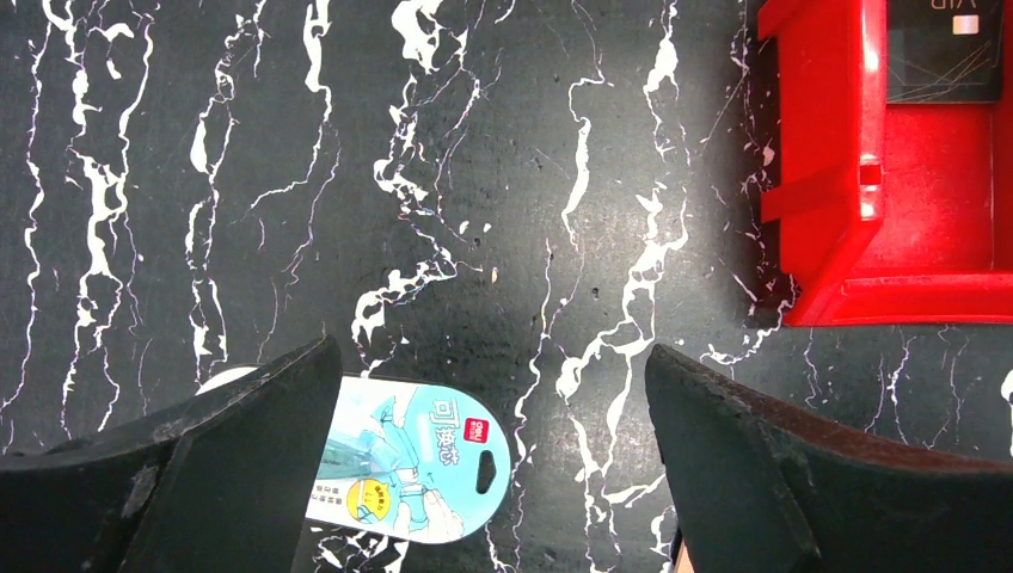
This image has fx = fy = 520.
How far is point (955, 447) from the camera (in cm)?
24.8
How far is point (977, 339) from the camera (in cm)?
24.7
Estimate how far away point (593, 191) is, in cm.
25.8
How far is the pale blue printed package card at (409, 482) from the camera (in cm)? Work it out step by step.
Real span: about 7.9 cm
Endpoints: (398, 536), (431, 385)
Span in the image = sqrt((431 - 398)^2 + (536 - 385)^2) = 155 px
Distance from the camera = focal length * real span / span in the image = 520 * 7.9 / 155 = 26.5 cm
